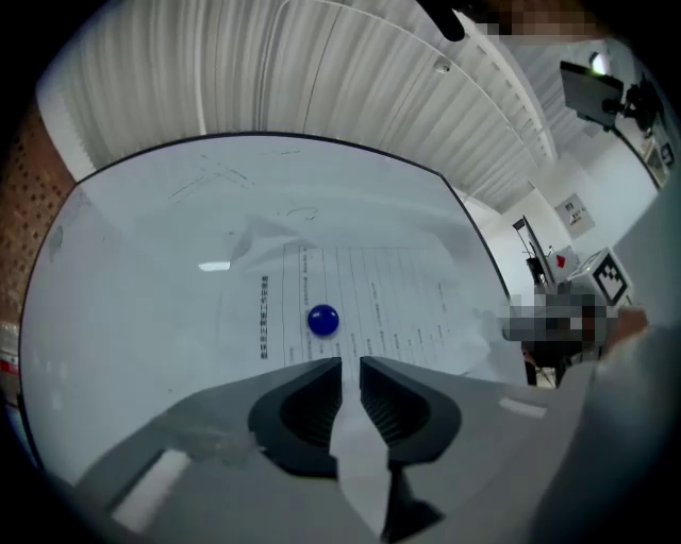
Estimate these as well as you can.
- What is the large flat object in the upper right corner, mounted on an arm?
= A monitor or screen
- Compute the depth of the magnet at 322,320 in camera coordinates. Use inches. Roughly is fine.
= 6
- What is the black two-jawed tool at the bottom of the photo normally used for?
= Gripping and picking up objects
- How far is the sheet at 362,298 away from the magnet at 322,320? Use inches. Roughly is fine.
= 2
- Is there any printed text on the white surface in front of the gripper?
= Yes, there is printed text there.
